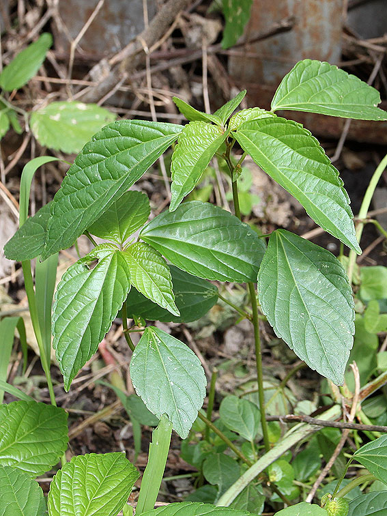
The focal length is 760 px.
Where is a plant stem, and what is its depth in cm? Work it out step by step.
Pixel: (256, 316)
Endpoints: (228, 144), (269, 447)
Span in pixels = √((269 − 228)² + (447 − 144)²) = 306 px
Physical span ≈ 19.0 cm
Depth = focal length × physical span ÷ span in pixels = 760 × 19.0 ÷ 306 = 47.2 cm
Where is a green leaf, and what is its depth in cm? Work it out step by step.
Pixel: (308, 302)
Endpoints: (278, 229), (341, 383)
Span in pixels = √((341 − 278)² + (383 − 229)²) = 166 px
Physical span ≈ 9.0 cm
Depth = focal length × physical span ÷ span in pixels = 760 × 9.0 ÷ 166 = 41.2 cm
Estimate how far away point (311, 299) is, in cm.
41.1
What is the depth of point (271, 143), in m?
0.395
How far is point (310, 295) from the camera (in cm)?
41.2
